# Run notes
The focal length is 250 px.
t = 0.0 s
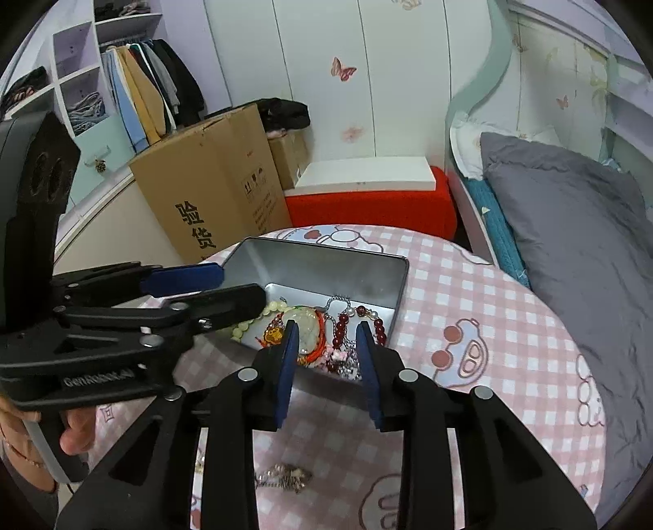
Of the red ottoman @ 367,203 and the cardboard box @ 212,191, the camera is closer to the cardboard box.
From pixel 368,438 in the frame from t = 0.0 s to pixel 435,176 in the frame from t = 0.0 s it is 119.5 cm.
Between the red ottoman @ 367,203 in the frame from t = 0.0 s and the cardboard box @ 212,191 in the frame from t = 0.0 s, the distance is 61.9 cm.
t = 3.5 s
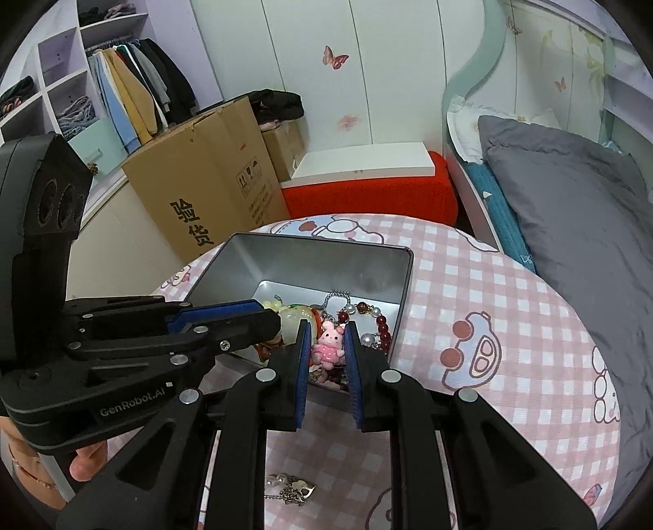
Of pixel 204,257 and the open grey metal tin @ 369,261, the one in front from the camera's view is the open grey metal tin @ 369,261.
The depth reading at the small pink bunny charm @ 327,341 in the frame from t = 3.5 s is 12.1 cm.
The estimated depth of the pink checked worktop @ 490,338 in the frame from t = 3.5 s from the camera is 15.6 cm.
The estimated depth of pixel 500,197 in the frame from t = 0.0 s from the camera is 69.5 cm.
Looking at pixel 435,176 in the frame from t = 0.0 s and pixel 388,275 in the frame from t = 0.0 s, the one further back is pixel 435,176 in the frame from t = 0.0 s.
